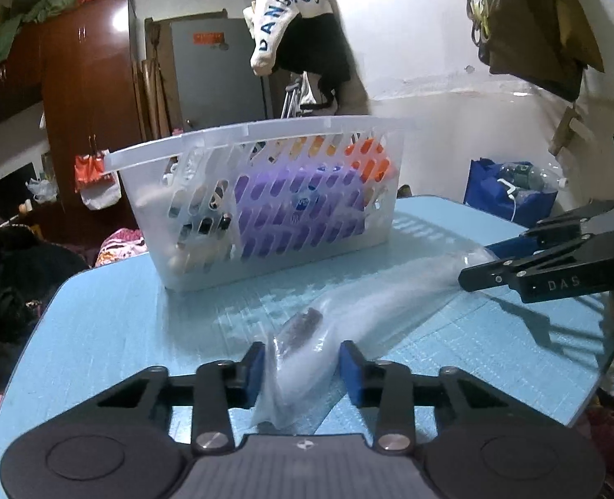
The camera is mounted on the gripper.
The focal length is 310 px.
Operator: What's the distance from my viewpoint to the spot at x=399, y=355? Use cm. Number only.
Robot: 16.3
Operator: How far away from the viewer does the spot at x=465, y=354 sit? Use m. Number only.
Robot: 0.155
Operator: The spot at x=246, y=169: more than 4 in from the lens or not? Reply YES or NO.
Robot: YES.
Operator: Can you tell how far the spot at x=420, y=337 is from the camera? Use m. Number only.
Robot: 0.177
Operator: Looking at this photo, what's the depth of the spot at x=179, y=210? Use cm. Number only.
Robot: 22.0
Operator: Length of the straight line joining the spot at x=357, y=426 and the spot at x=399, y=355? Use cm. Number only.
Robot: 5.6
